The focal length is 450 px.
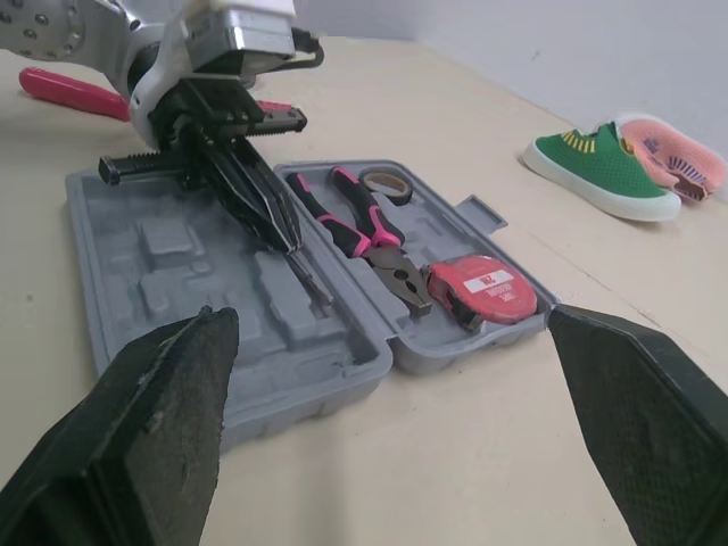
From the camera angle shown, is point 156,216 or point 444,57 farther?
point 444,57

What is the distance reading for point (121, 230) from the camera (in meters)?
0.247

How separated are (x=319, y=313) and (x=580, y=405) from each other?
15.6 cm

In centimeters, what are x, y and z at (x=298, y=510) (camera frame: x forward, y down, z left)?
(16.6, 8.7, 2.5)

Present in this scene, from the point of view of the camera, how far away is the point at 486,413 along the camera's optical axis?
22.0 centimetres

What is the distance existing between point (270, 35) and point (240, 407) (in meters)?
0.165

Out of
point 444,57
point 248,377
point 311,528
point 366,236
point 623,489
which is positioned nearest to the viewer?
point 623,489

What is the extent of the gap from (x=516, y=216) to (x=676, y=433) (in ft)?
1.188

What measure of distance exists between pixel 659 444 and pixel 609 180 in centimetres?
46.1

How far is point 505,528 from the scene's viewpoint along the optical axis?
0.583ft

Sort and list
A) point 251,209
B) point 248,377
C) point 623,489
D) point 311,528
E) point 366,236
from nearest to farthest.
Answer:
point 623,489 → point 311,528 → point 248,377 → point 251,209 → point 366,236

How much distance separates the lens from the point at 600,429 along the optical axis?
8.1cm

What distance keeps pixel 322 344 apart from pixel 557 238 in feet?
0.861

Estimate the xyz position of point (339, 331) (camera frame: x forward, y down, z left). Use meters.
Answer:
(0.223, 0.028, 0.013)

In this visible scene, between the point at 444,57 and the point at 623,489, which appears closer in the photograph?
the point at 623,489

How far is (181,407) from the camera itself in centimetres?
6.7

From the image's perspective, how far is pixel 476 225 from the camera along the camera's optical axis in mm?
326

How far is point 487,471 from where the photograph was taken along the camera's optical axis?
196 millimetres

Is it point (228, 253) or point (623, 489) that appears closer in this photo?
point (623, 489)

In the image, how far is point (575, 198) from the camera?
1.549 feet

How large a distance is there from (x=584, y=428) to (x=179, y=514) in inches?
2.89

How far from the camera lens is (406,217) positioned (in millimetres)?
332

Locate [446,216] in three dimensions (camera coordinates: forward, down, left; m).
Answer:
(0.337, -0.044, -0.060)
